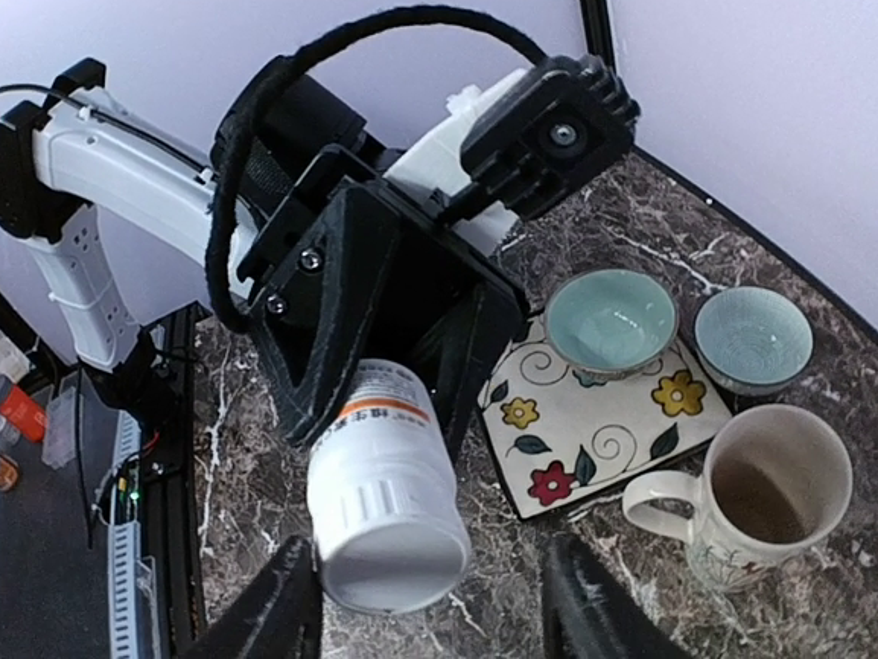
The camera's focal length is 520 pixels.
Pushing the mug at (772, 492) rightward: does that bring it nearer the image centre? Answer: no
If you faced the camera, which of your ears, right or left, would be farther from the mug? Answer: right
